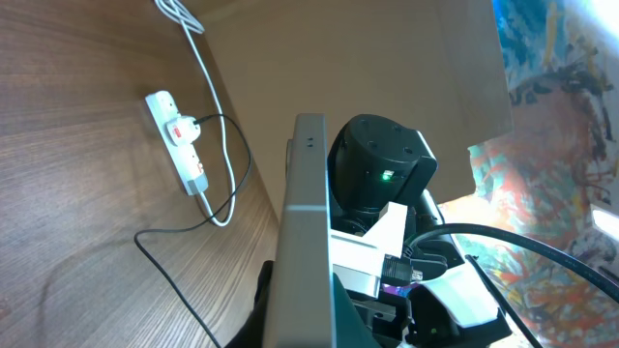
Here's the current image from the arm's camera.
pixel (512,114) camera range - 87.9 centimetres
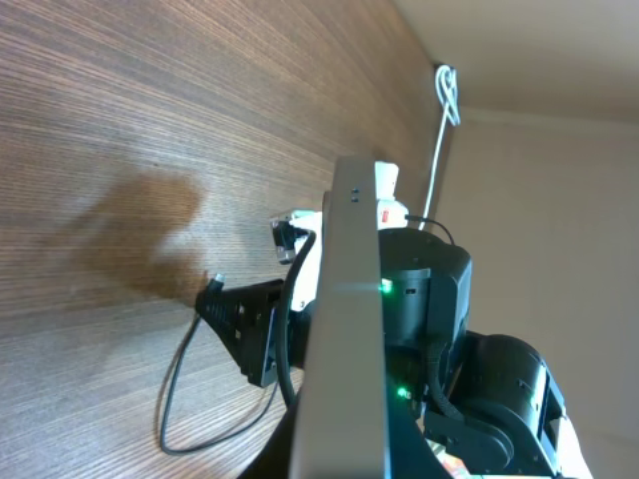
pixel (346,49) camera range - 51.0 centimetres
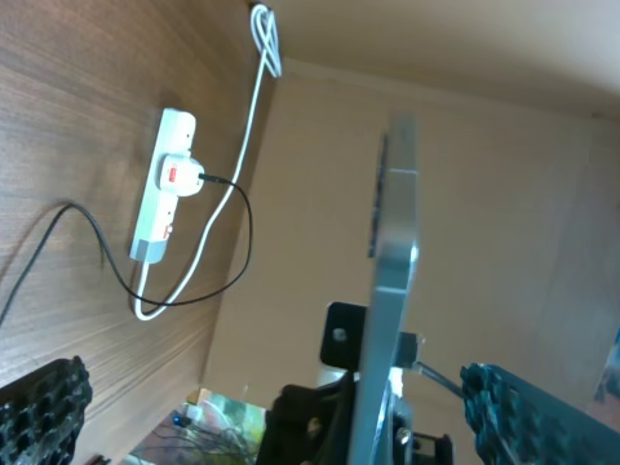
pixel (268,256) camera range - 93.2 centimetres
